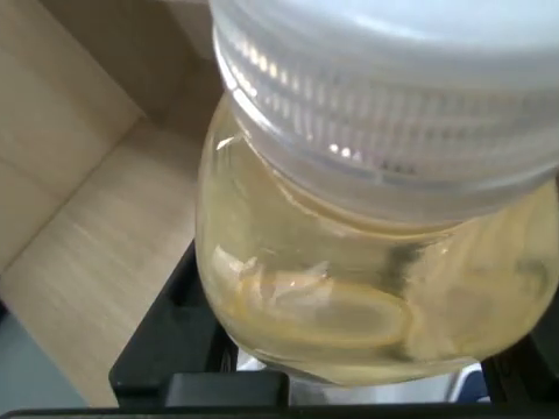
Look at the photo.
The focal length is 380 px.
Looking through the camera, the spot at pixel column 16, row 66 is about 20.1 in away.
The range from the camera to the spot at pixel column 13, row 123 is 20.9 in.
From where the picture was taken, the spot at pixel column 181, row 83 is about 25.8 in away.
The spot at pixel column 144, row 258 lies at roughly 19.3 in from the camera.
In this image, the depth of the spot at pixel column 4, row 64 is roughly 19.7 in.
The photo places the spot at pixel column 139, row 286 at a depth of 18.5 in.
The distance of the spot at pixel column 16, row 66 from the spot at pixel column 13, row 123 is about 2.9 in.
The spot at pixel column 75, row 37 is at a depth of 20.6 in.
